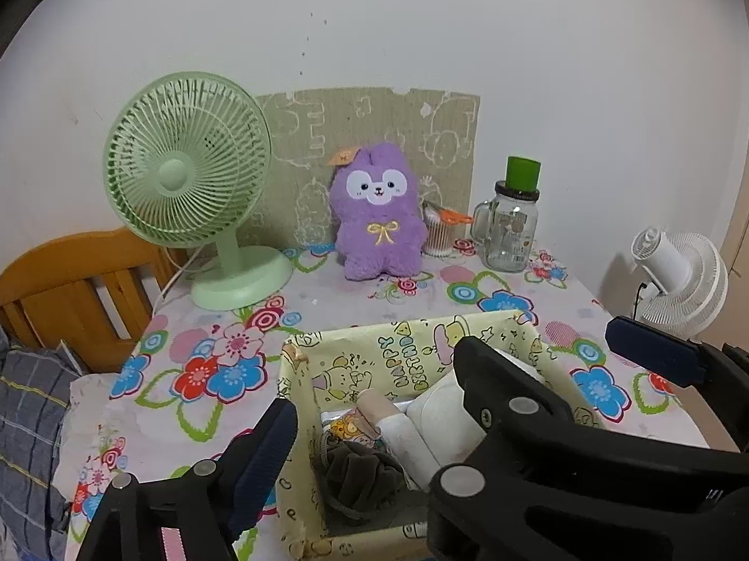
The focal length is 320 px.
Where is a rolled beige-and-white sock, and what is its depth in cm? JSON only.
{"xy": [389, 417], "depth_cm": 22.7}
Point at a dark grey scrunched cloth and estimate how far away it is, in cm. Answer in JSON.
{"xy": [359, 477], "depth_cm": 18.1}
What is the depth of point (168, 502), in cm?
5.7
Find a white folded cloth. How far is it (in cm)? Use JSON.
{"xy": [440, 417], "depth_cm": 21.5}
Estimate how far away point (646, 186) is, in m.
0.599
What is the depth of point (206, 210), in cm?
29.4
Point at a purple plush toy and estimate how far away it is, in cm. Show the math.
Location: (379, 215)
Opposite edges: (335, 217), (418, 206)
Size in pixels = sqrt((418 - 335)^2 + (217 - 206)^2) = 84 px
Physical size ≈ 12.6 cm
Distance from the camera = focal length * physical size / size in pixels = 320 * 12.6 / 84 = 48.0 cm
